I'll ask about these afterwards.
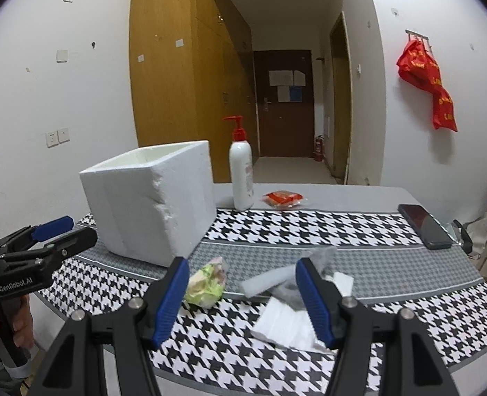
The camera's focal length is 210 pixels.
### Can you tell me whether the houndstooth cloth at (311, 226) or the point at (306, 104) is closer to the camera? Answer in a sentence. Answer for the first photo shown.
The houndstooth cloth at (311, 226) sits closer.

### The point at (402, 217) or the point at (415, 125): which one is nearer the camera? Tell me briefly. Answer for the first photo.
Looks like the point at (402, 217).

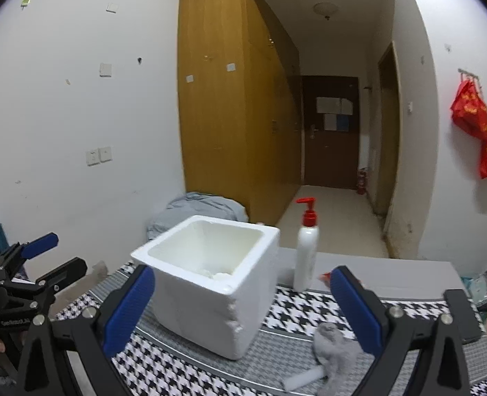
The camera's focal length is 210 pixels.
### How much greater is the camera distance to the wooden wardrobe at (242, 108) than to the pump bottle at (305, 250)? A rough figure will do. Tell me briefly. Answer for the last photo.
Around 1.0 m, I think.

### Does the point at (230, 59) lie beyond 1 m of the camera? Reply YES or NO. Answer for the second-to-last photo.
YES

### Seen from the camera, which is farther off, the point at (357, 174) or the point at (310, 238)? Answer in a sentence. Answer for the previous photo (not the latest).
My answer is the point at (357, 174).

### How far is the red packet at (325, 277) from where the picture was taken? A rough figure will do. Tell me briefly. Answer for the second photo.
0.4 m.

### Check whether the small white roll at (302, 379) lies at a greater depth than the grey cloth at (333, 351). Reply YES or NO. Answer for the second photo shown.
NO

